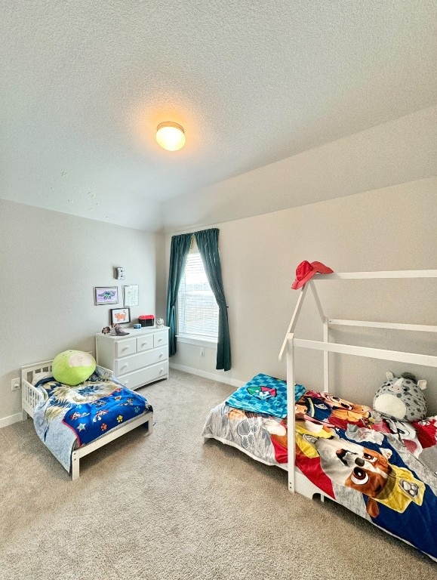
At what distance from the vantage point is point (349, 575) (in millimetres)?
1084

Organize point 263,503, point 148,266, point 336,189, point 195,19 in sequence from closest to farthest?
point 195,19, point 263,503, point 336,189, point 148,266

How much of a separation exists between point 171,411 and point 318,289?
2229 millimetres

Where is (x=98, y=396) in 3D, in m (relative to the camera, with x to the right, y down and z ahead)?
(-1.23, 1.08, 2.24)

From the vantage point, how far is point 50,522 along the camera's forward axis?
1.34 meters

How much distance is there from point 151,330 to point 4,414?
1.74 meters

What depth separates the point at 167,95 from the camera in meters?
1.49

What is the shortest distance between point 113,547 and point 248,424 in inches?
43.3

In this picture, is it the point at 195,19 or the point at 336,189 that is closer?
the point at 195,19

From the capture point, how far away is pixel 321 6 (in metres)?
1.04

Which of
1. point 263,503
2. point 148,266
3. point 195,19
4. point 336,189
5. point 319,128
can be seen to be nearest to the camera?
point 195,19

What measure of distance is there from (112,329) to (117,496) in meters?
1.92

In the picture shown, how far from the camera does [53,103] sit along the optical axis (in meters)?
1.54

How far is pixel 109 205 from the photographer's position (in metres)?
2.94

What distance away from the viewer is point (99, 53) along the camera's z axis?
4.03 feet

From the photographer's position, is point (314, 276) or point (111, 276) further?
point (111, 276)

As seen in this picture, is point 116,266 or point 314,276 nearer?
point 314,276

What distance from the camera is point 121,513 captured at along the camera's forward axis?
4.58 feet

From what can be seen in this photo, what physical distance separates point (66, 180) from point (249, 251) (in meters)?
2.28

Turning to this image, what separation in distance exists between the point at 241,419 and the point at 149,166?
105 inches

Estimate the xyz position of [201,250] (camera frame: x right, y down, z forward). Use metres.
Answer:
(-0.27, -0.62, 3.43)

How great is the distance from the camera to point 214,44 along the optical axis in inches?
46.8

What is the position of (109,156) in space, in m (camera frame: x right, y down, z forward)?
(-1.07, -1.31, 2.15)
